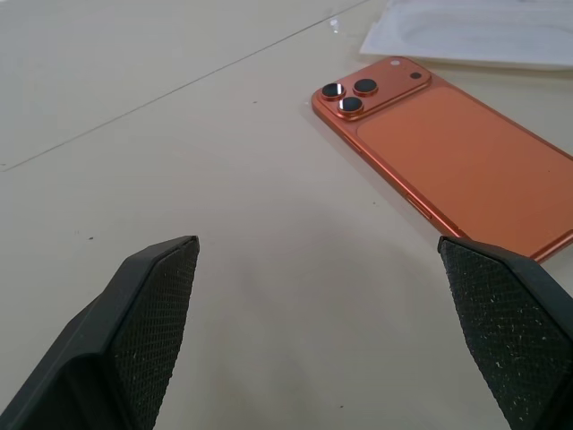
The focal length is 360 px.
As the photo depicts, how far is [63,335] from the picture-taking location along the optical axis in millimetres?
60

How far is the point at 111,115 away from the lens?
0.870ft

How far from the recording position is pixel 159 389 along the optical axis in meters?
0.071

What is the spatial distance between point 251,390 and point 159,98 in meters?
0.231

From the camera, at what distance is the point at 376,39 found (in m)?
0.264

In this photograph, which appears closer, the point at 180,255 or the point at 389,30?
the point at 180,255

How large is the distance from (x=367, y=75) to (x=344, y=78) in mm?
15

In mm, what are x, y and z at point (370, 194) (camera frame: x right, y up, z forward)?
(43, 11, 180)

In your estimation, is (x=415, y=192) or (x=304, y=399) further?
(x=415, y=192)

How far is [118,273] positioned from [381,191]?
0.454ft

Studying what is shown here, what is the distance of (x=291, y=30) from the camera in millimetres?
295

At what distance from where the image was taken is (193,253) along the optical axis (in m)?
0.100

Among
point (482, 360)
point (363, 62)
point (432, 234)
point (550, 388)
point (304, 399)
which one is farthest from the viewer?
point (363, 62)

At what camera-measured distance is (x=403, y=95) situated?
8.22 inches

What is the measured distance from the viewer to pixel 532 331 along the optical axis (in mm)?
64

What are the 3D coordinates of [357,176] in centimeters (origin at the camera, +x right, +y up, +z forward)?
(3.8, 2.1, 18.9)

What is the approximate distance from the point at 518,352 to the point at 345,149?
0.152 metres

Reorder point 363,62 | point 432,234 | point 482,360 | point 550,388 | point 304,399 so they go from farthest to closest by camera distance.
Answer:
point 363,62 → point 432,234 → point 304,399 → point 482,360 → point 550,388

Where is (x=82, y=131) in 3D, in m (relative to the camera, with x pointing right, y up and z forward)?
(-0.150, 0.063, 0.259)

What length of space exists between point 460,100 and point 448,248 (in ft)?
0.465

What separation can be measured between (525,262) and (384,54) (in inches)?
8.60

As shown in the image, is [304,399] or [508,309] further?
[304,399]

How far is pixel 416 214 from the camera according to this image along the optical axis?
6.61 inches
